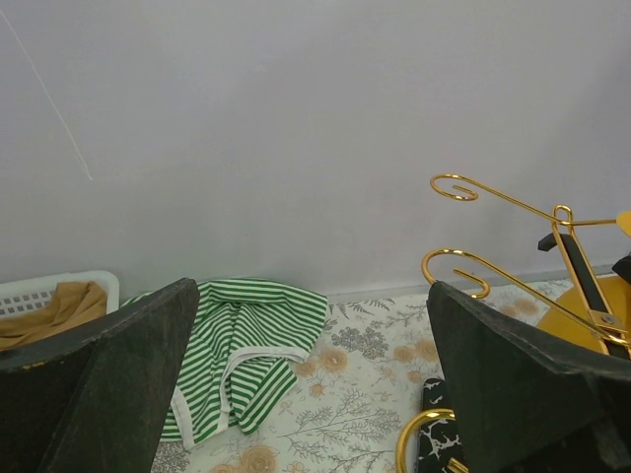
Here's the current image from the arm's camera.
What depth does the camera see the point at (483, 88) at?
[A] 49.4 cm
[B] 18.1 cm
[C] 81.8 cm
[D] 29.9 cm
[A]
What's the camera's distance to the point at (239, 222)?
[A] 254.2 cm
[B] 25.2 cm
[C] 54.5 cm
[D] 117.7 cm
[C]
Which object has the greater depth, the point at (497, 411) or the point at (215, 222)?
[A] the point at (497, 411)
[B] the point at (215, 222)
[B]
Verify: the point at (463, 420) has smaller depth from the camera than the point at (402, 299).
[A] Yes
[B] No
[A]
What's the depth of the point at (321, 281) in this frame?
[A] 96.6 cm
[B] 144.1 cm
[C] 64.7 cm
[C]
